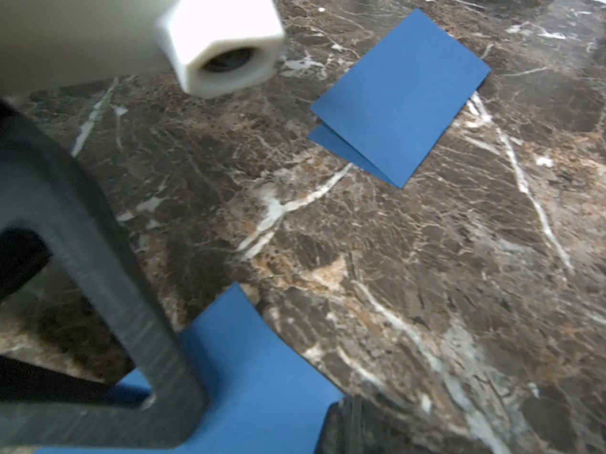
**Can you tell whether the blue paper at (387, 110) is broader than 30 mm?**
Yes

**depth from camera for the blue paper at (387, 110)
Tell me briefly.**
The blue paper at (387, 110) lies at roughly 0.169 m from the camera.

